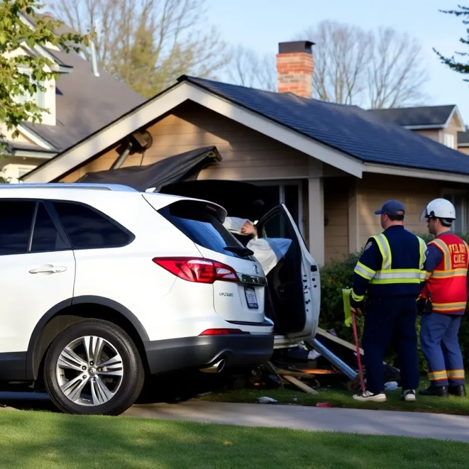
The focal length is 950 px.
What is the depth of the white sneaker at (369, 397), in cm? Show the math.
Edge pixels: (352, 396), (386, 397)
Physical size across the line of sight ≈ 31.8 cm
Size in pixels = sqrt((386 - 352)^2 + (397 - 396)^2) = 34 px
Depth = focal length * physical size / size in pixels = 950 * 31.8 / 34 = 888.5 cm
